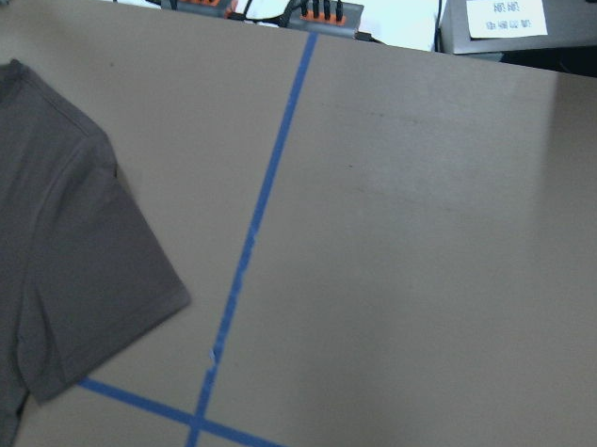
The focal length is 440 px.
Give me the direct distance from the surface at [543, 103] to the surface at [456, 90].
82 millimeters
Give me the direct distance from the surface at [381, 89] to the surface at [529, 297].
241 millimeters
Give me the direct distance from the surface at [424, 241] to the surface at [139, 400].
300 millimeters
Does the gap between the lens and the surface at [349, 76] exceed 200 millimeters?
yes
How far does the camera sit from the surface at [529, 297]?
378 millimeters
